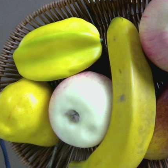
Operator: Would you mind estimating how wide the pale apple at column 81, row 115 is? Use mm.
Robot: It's about 64 mm across.
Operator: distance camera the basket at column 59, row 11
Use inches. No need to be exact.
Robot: About 8 in from the camera.
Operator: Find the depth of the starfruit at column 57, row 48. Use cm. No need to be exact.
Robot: I'd estimate 19 cm.
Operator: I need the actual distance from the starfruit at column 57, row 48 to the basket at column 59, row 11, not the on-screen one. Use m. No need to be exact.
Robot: Best guess: 0.06 m.
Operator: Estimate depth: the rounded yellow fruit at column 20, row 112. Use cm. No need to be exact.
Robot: Depth: 18 cm.
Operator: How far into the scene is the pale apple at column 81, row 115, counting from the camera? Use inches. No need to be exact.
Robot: About 7 in.
